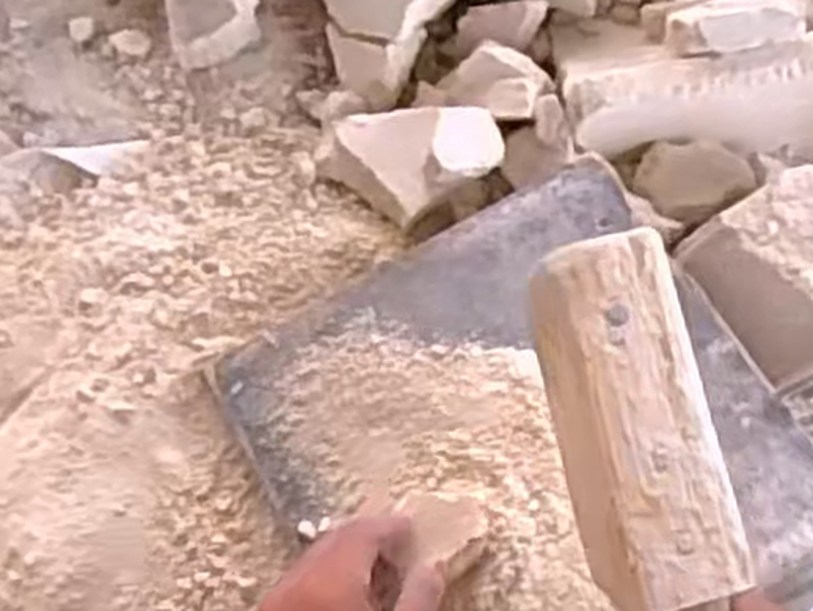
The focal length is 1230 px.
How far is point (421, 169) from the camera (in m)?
0.69
